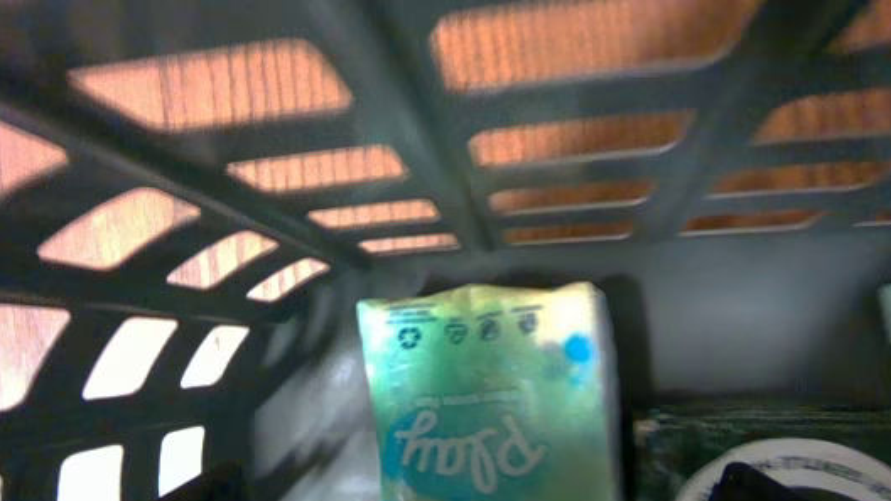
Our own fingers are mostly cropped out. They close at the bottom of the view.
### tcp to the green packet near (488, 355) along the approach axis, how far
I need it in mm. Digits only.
24

